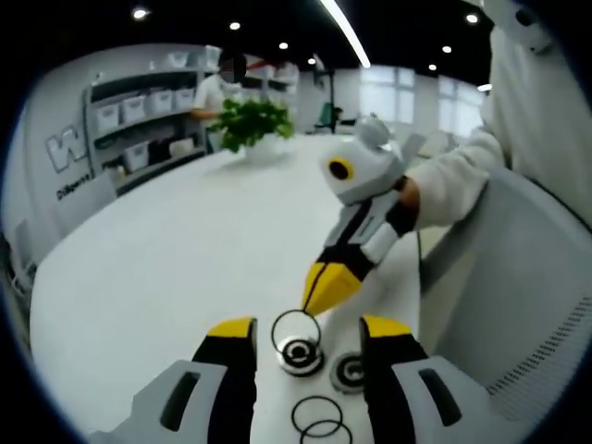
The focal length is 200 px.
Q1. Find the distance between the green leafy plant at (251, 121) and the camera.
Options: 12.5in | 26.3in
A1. 26.3in

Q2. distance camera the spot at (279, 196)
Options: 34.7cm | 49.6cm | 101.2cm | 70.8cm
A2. 49.6cm

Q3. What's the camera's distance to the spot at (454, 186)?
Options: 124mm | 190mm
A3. 190mm

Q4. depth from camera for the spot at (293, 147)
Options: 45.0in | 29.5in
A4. 45.0in

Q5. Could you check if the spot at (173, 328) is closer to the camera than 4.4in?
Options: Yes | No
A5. No

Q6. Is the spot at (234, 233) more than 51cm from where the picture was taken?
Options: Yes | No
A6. No

